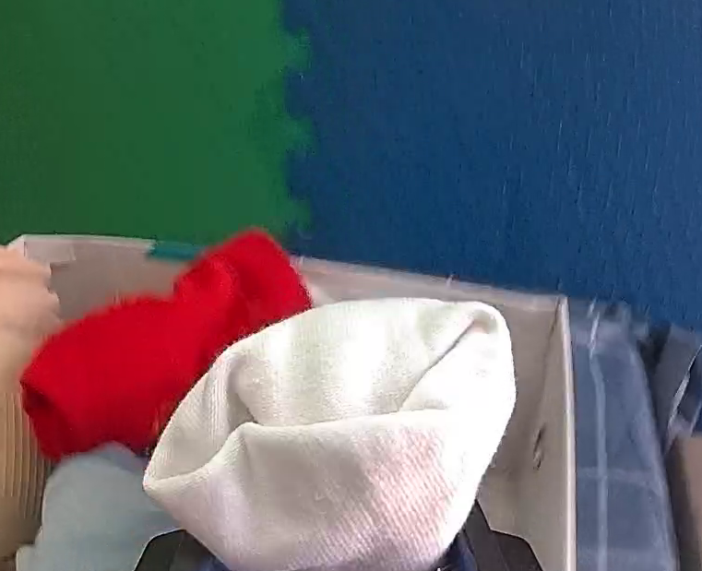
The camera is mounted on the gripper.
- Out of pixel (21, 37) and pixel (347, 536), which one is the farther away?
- pixel (21, 37)
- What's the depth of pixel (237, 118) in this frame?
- 49.1 centimetres
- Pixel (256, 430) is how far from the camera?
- 8.6 centimetres
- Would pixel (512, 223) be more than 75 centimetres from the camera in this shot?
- no
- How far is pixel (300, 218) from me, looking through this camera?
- 52.4 centimetres
